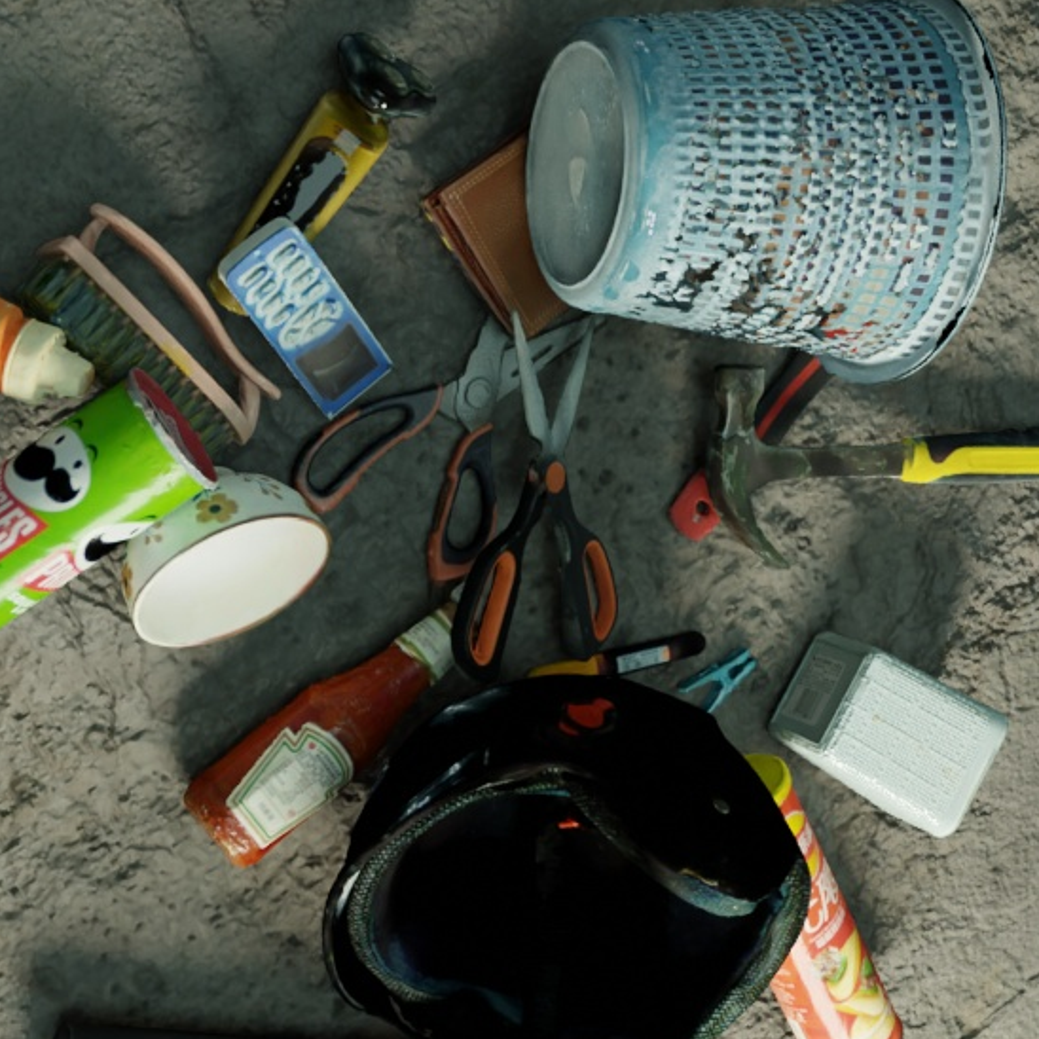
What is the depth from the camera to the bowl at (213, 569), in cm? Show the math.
Edges: (135, 631), (303, 499)
True span across the line of sight ~ 11.5 cm
Span in the image = sqrt((303 - 135)**2 + (631 - 499)**2) = 214 px
Focal length ~ 1740 px
Distance from the camera = focal length * true span / span in the image = 1740 * 11.5 / 214 = 93.5 cm
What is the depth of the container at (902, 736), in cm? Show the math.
Edges: (787, 685), (980, 785)
True span across the line of sight ~ 14.0 cm
Span in the image = sqrt((980 - 787)**2 + (785 - 685)**2) = 217 px
Distance from the camera = focal length * true span / span in the image = 1740 * 14.0 / 217 = 112.3 cm
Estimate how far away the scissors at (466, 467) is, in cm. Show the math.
Edges: (294, 487), (599, 321)
True span across the line of sight ~ 20.3 cm
Span in the image = sqrt((599 - 294)**2 + (487 - 321)**2) = 347 px
Distance from the camera = focal length * true span / span in the image = 1740 * 20.3 / 347 = 101.8 cm
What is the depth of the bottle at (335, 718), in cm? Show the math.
Edges: (197, 819), (454, 606)
True span across the line of sight ~ 19.0 cm
Span in the image = sqrt((454 - 197)**2 + (819 - 606)**2) = 334 px
Distance from the camera = focal length * true span / span in the image = 1740 * 19.0 / 334 = 99.0 cm
